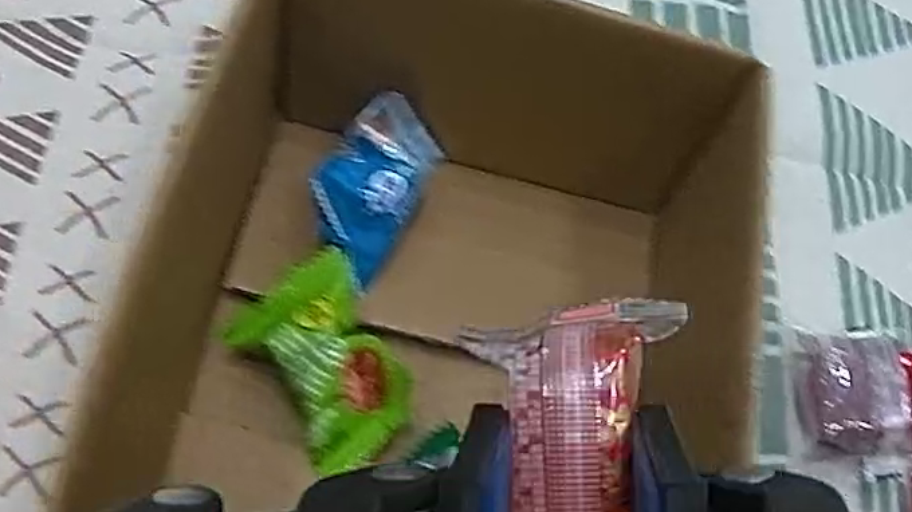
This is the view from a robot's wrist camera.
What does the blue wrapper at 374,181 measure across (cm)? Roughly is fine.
3cm.
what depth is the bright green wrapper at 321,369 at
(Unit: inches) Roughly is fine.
11in.
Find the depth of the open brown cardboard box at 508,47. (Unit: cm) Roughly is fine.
31cm.
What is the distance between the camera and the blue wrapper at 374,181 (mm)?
311mm.
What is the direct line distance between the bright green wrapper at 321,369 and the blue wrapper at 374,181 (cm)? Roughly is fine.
6cm.
